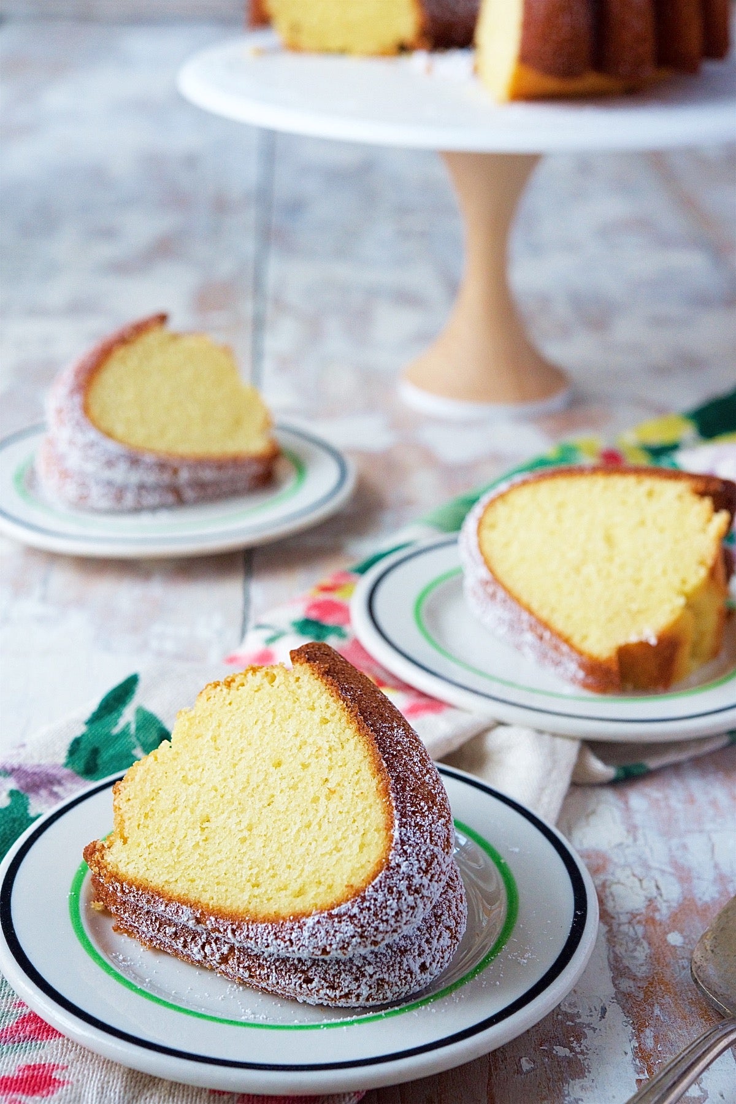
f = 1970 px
The length of the cake stand base is what?
A) 0.222 m B) 0.143 m C) 0.345 m D) 0.092 m
Answer: B) 0.143 m
the slice of yellow cake @ 291,839 how wide
A) 0.090 m B) 0.158 m
Answer: A) 0.090 m
In this picture, how far from the camera is the cake stand base?
A) 1.083 m B) 0.535 m C) 2.193 m
Answer: A) 1.083 m
Looking at this photo, what's the depth of the slice of yellow cake @ 291,839?
A) 0.535 m B) 0.822 m
Answer: A) 0.535 m
